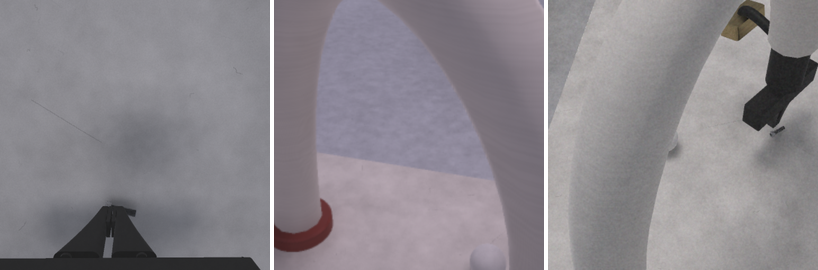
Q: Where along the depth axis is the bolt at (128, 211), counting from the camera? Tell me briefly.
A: 154mm or so.
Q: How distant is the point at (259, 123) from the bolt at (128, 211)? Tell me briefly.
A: Close to 125mm.
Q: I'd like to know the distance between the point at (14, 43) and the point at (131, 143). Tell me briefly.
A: Straight line: 110mm.
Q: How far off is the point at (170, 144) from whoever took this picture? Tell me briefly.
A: Looks like 152mm.
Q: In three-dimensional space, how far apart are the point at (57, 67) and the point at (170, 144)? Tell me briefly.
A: 102mm or so.
